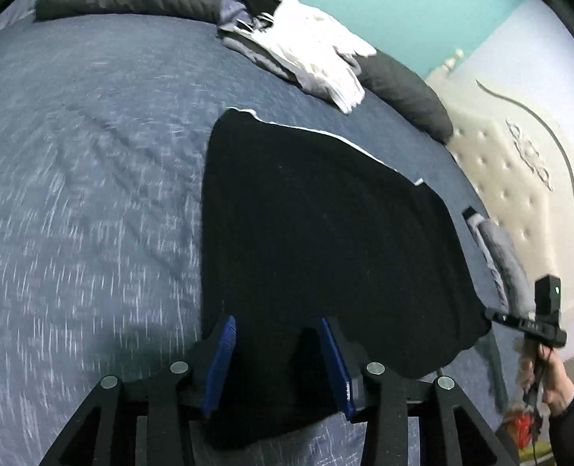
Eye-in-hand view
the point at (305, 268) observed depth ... 165 mm
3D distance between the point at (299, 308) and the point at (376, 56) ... 994 mm
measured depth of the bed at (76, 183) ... 124 mm
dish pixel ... not in the image
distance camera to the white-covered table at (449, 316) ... white-covered table not found
